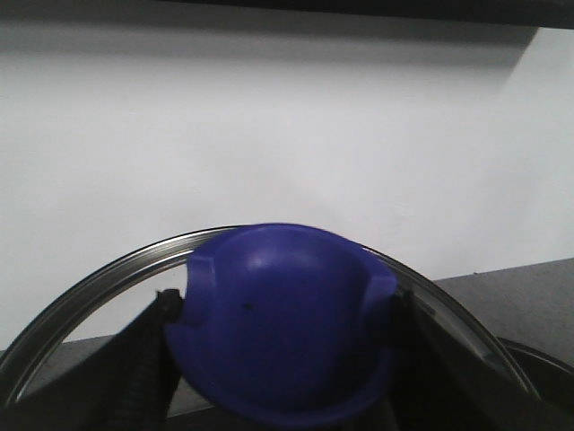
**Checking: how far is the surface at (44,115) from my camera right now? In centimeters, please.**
30.5 centimeters

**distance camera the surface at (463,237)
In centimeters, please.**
52.3 centimeters

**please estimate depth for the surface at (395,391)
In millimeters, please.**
106 millimeters

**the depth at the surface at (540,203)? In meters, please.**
0.541 meters

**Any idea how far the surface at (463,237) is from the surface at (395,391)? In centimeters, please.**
45.5 centimeters

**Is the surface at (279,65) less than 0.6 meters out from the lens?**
yes

